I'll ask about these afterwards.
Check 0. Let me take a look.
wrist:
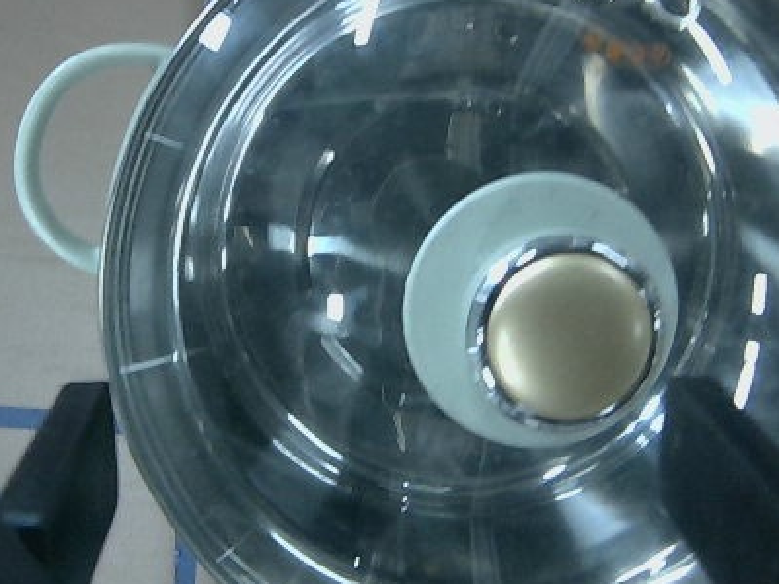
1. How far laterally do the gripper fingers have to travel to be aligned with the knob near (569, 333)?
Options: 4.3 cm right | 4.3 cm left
4.3 cm right
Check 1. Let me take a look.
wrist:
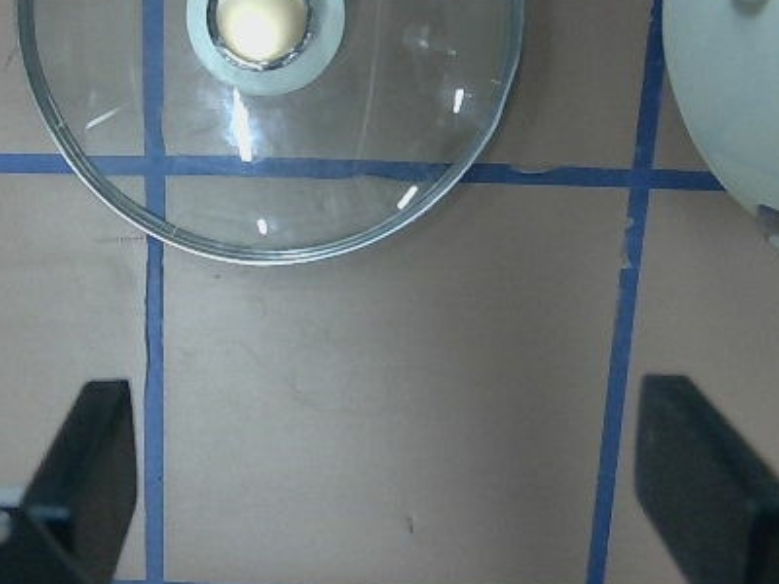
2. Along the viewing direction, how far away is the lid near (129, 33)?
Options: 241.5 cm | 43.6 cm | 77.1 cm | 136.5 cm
43.6 cm
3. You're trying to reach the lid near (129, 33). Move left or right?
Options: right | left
left
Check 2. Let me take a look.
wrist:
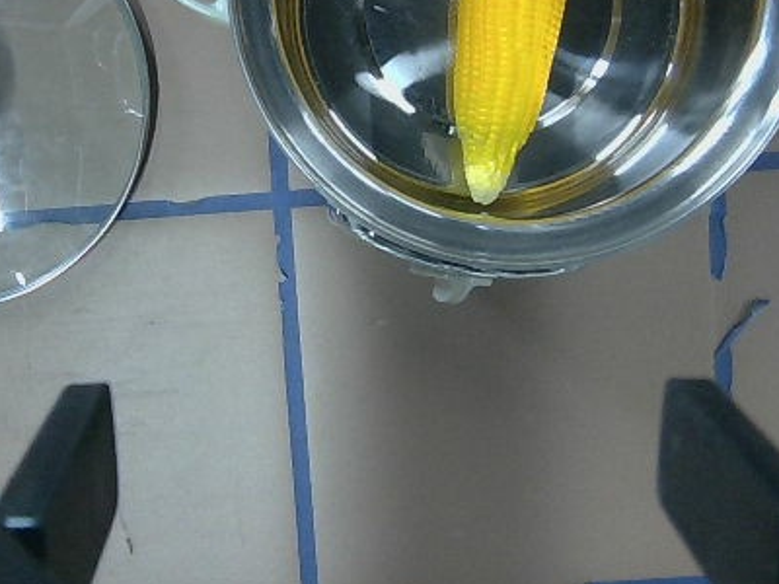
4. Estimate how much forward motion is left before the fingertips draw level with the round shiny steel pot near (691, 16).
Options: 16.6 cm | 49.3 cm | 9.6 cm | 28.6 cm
28.6 cm
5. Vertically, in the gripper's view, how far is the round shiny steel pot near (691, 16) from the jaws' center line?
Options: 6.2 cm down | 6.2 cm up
6.2 cm up
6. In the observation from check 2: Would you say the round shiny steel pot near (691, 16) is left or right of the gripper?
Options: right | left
right
